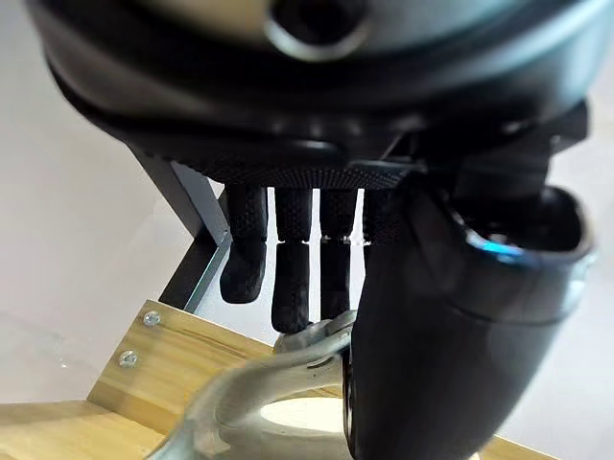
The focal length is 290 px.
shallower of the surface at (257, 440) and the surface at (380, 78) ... the surface at (380, 78)
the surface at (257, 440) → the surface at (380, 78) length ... 132 mm
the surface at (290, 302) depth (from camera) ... 119 mm
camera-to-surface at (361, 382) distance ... 64 mm
